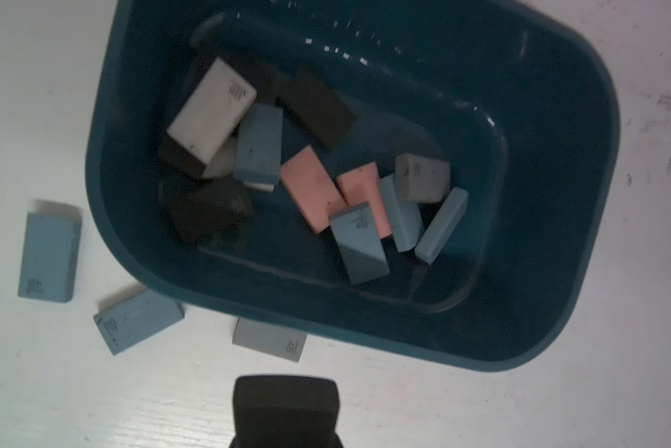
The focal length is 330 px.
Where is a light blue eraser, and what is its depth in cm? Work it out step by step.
Location: (448, 215)
Opposite edges: (421, 259), (465, 191)
Size in pixels = sqrt((465 - 421)^2 + (259 - 191)^2) = 81 px
True size: about 4.8 cm
Depth = focal length * true size / size in pixels = 330 * 4.8 / 81 = 19.6 cm
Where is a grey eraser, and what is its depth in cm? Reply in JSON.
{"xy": [53, 234], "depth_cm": 18.3}
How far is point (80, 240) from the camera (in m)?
0.194
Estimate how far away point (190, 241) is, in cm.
19.3
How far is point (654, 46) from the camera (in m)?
0.250
